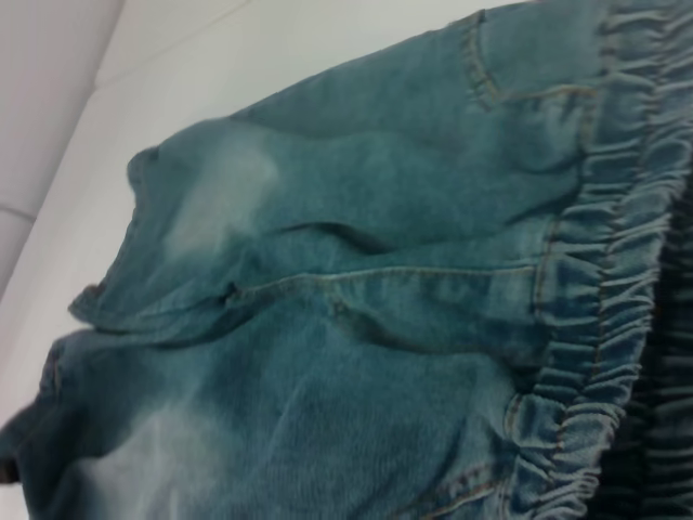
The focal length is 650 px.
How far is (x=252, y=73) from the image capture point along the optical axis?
53.7 centimetres

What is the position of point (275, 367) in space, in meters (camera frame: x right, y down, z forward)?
(-0.042, 0.057, 0.351)

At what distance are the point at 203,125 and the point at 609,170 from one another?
35.7 centimetres

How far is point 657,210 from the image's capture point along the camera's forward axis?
224 millimetres

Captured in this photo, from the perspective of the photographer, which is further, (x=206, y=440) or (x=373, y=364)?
(x=206, y=440)

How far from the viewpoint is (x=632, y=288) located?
0.727ft

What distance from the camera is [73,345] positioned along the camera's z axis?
50.4cm

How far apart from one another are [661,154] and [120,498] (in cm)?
37.2

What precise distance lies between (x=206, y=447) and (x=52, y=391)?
0.207 metres

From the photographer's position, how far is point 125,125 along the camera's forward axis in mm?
736

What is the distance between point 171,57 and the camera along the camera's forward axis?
0.706 metres

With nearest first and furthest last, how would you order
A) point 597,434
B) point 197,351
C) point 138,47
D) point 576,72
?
point 597,434 < point 576,72 < point 197,351 < point 138,47

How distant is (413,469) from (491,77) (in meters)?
0.180

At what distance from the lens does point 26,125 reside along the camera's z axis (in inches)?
33.99

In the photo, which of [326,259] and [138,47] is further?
[138,47]

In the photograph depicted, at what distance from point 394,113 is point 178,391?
0.212 meters

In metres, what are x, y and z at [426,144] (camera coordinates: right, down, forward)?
(0.035, -0.056, 0.316)

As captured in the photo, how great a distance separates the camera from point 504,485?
9.15 inches

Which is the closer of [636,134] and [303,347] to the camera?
[636,134]

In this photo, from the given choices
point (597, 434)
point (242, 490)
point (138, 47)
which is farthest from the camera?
point (138, 47)

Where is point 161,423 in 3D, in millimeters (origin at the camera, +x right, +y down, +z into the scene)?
(-119, 100, 409)

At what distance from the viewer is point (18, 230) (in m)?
0.862

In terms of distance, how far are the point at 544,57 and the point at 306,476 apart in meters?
0.214
